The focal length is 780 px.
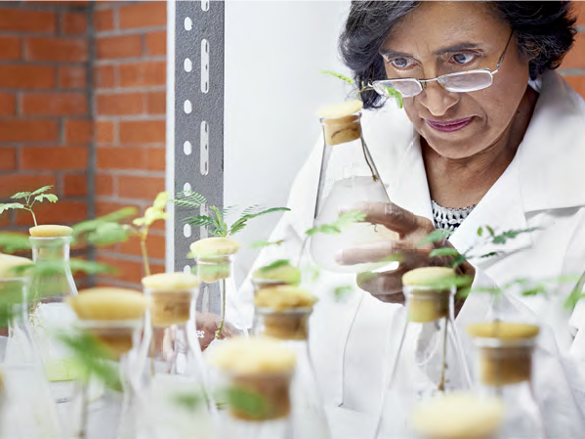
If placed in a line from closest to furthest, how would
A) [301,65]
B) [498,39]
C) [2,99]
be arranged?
1. [498,39]
2. [301,65]
3. [2,99]

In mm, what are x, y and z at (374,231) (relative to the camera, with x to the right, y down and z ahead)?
(84, 12, 796)

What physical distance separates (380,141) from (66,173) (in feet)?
5.05

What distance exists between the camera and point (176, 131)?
1.53 m

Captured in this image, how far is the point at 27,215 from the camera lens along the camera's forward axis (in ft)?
9.01

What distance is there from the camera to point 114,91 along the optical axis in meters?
2.84

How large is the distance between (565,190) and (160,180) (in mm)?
1543

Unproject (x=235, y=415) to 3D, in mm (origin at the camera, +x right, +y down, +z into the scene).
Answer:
(-32, 109, 440)

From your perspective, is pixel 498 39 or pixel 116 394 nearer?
pixel 116 394

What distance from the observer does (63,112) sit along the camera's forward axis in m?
2.87

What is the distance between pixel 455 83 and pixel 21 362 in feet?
3.08

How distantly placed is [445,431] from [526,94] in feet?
4.49

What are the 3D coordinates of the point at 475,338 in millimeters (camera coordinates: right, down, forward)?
(113, 74, 482)

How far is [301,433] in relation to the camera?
0.54 metres

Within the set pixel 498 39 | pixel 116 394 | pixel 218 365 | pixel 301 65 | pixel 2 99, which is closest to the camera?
pixel 218 365

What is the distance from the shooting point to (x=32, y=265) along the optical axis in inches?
24.7

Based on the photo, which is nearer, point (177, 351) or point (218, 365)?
point (218, 365)

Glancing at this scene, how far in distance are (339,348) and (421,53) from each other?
0.62 meters

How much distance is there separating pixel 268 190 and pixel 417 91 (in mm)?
531

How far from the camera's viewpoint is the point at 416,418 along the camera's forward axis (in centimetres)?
39

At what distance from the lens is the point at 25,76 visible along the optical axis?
2.75 meters

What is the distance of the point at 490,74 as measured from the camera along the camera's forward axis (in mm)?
1353

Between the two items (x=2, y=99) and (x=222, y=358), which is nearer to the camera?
(x=222, y=358)
